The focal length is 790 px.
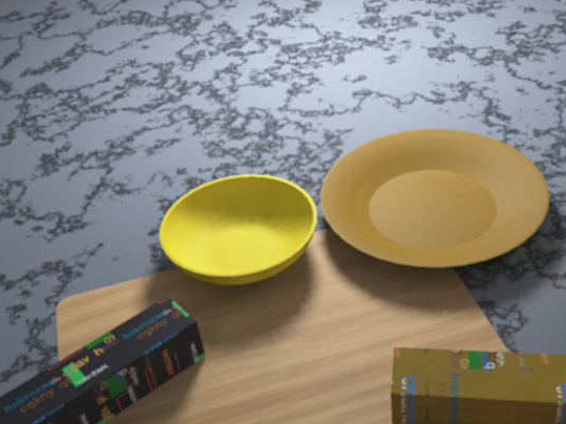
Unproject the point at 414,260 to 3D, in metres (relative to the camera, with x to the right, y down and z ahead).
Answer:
(0.112, 0.042, 0.672)

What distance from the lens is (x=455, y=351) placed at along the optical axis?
0.566 m

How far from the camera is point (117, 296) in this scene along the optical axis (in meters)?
0.709

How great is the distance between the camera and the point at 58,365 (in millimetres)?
597

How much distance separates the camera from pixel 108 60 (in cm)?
107.6

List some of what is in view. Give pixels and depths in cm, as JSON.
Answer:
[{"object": "plate", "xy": [435, 197], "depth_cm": 76.1}, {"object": "box", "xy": [71, 398], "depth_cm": 57.1}]

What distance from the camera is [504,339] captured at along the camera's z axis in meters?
0.620

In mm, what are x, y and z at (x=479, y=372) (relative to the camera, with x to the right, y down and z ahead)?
(137, 111, 549)

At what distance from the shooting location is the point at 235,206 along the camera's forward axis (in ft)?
2.529

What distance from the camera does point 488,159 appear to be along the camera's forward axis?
78.2 centimetres

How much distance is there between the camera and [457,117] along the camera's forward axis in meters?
0.874

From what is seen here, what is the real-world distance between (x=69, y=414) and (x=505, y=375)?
309mm
